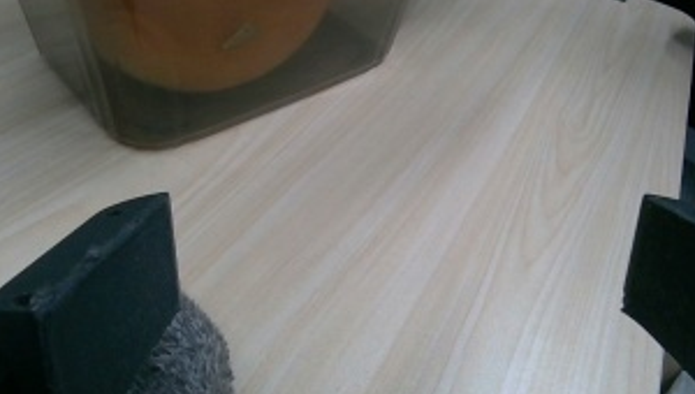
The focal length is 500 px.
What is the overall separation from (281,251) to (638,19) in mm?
441

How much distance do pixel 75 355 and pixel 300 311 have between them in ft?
0.49

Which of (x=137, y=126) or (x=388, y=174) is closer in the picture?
(x=137, y=126)

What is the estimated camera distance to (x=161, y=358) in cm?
15.3

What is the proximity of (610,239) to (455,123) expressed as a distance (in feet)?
0.36

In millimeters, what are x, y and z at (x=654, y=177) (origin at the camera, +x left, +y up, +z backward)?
(-192, 12, -309)

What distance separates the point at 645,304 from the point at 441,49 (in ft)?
1.05

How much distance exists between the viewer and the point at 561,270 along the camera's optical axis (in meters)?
0.25

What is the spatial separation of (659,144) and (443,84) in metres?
0.15

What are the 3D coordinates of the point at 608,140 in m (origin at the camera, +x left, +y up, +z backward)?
(-0.173, 0.038, -0.328)

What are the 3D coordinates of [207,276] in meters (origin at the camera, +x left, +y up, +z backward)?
(0.059, -0.033, -0.213)

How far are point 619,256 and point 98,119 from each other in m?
0.28

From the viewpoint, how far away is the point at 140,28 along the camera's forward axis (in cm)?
20.2

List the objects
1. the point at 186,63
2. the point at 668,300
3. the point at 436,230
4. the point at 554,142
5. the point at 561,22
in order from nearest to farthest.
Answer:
1. the point at 668,300
2. the point at 186,63
3. the point at 436,230
4. the point at 554,142
5. the point at 561,22

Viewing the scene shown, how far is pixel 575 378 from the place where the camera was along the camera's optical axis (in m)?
0.21

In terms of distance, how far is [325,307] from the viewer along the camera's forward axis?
213 millimetres

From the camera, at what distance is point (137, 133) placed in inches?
9.65

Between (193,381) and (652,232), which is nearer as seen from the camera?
(652,232)

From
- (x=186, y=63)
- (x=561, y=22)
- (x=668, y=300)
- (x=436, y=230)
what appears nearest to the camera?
(x=668, y=300)

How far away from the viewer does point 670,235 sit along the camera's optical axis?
0.244 feet

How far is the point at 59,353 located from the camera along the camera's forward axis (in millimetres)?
61

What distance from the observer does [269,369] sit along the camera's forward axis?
0.19 metres

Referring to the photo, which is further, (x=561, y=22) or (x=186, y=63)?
(x=561, y=22)
